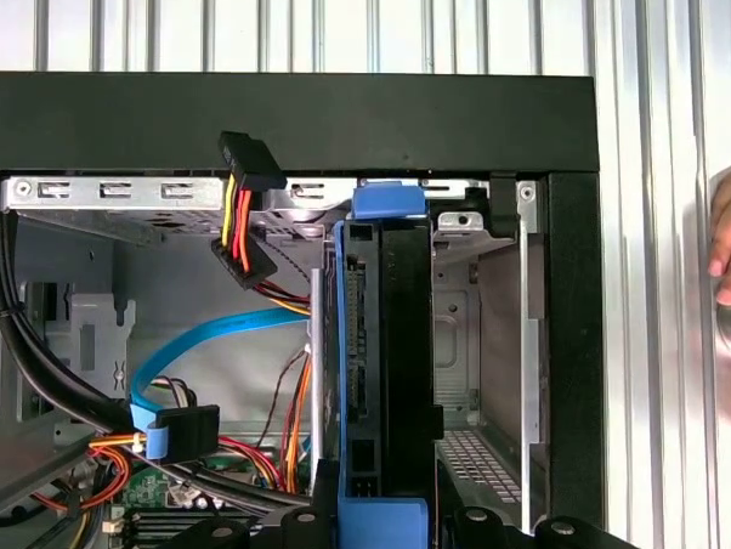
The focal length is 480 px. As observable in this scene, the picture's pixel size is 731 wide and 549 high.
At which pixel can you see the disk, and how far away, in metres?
(390, 344), 0.123 metres

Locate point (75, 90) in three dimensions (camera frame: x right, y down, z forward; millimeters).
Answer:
(-102, -65, 168)

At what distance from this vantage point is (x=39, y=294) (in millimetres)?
318

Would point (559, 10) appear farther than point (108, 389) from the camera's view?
Yes

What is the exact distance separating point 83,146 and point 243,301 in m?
0.18

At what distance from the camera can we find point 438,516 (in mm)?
120

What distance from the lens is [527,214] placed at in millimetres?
174

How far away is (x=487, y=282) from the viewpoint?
0.30 metres

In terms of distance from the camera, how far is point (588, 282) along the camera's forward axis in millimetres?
167

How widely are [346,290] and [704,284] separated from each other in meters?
0.34

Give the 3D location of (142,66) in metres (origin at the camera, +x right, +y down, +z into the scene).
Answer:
(-0.163, -0.152, 0.349)

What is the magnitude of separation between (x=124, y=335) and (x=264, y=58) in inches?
8.55

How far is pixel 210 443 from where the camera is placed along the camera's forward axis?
0.437ft

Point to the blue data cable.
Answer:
[216,329]

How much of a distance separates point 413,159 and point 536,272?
0.06 metres

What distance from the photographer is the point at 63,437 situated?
270mm

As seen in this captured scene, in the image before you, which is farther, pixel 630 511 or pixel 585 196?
pixel 630 511

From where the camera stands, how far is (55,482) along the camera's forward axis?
289 mm

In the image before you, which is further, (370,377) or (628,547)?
(370,377)

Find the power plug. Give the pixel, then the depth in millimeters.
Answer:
(249, 163), 151 millimeters
